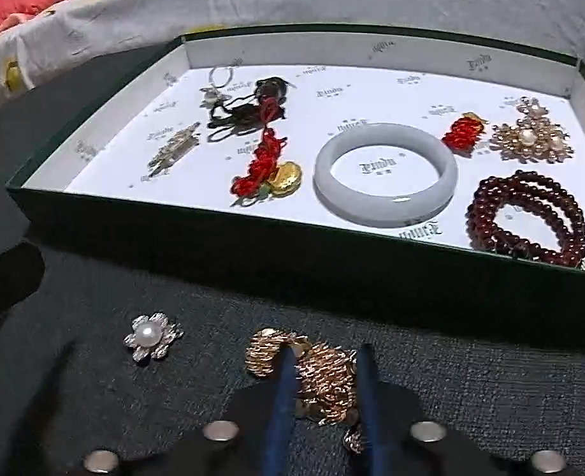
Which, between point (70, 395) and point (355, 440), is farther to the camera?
point (70, 395)

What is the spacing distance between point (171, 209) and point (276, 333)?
59 mm

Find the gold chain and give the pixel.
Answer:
(320, 369)

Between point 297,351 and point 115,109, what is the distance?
229mm

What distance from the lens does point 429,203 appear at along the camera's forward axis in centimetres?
16.1

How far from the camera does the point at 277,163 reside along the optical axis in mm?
199

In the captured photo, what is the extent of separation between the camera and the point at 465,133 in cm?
18.9

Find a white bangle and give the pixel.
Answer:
(385, 180)

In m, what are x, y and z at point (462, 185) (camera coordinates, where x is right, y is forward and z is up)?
(0.081, 0.176, 0.026)

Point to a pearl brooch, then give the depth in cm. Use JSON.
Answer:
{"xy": [151, 335], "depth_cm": 13.9}

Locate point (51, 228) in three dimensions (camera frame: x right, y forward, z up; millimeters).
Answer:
(-140, 197, 7)

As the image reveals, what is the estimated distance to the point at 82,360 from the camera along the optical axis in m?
0.14

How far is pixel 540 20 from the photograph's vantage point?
32.7cm

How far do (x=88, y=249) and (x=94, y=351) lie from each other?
63mm

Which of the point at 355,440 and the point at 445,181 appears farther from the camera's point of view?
the point at 445,181

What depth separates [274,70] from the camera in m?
0.29

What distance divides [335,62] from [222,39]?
0.10m

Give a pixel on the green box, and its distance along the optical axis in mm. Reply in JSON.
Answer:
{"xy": [352, 265], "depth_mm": 128}

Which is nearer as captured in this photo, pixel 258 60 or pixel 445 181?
pixel 445 181

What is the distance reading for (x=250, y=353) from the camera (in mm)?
133

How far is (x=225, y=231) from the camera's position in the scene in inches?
5.39
